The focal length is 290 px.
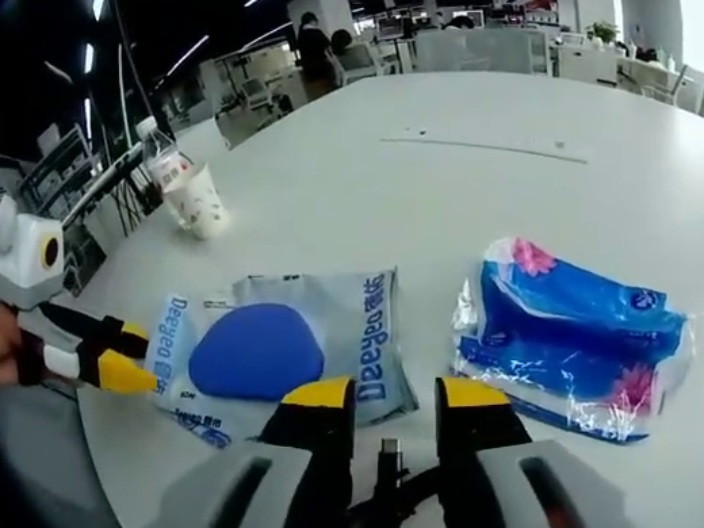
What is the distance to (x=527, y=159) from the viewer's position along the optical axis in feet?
0.918

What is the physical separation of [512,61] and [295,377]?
1.079 meters

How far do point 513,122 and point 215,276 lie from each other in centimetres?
47.3

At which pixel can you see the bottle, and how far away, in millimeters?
(168, 167), 317 millimeters

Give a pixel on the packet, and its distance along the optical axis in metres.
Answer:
[341, 326], 0.184 metres

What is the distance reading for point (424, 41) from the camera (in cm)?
80.9

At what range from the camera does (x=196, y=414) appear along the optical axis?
15.9 centimetres

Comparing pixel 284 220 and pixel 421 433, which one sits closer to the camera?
pixel 421 433

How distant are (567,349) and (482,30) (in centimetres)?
108.2

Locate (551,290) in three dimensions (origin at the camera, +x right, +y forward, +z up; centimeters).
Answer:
(12.4, 14.8, -1.8)

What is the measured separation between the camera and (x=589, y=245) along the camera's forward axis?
170mm

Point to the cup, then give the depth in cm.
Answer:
(205, 205), 30.5 cm

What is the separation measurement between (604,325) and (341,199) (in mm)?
276

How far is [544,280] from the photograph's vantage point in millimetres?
155

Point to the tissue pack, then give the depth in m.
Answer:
(570, 333), 0.111 m

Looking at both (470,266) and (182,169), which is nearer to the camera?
(470,266)

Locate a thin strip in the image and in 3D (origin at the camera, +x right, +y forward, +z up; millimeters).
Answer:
(482, 144), at (171, 329, 160)

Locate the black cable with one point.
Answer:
(387,475)

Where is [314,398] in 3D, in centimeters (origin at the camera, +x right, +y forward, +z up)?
(-1.4, 9.4, -4.8)

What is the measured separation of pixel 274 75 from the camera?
12.653 ft

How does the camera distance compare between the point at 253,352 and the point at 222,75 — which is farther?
the point at 222,75

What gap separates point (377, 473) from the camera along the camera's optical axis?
11.9cm

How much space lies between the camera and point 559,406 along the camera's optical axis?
0.103 meters
